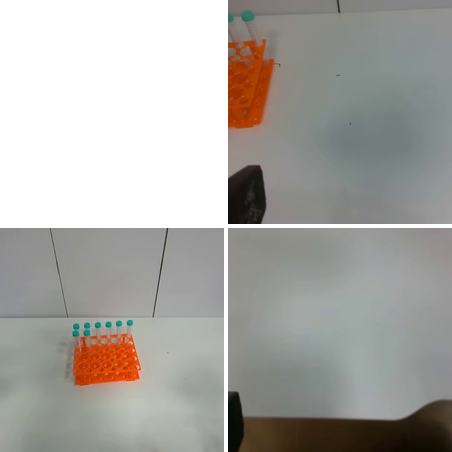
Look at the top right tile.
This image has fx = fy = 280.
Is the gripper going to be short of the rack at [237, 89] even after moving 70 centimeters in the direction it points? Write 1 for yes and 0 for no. 0
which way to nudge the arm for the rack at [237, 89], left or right left
